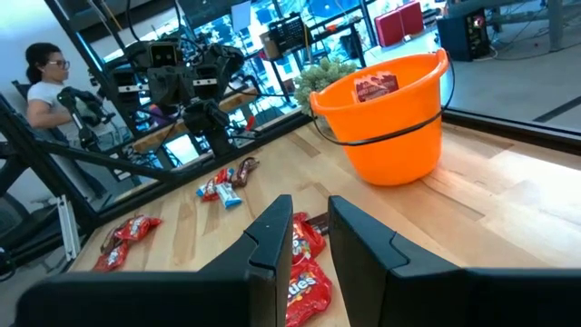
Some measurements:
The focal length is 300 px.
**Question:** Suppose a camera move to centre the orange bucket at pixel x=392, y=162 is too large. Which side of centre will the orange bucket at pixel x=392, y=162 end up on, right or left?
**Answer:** left

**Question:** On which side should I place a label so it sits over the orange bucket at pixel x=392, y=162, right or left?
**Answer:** right

